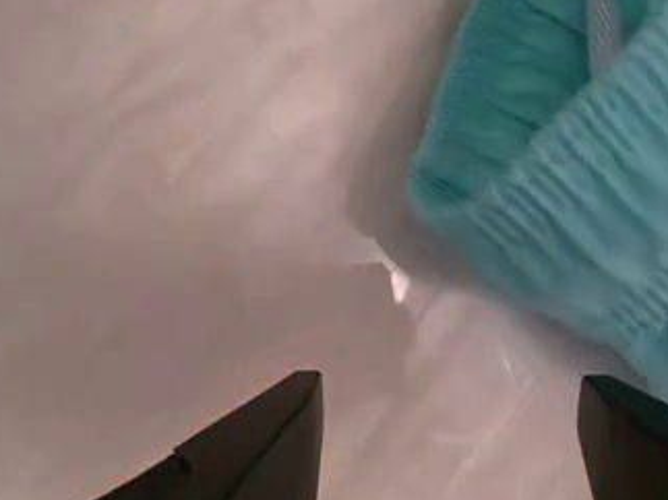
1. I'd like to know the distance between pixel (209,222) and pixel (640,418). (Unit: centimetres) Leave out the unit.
8.6
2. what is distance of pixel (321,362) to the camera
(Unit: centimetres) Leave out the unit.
14.4
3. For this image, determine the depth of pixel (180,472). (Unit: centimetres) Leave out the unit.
7.0
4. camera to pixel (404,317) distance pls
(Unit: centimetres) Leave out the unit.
15.1
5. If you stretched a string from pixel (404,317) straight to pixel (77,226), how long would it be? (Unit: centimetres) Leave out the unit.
7.0
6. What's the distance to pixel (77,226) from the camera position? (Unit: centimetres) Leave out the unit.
12.8
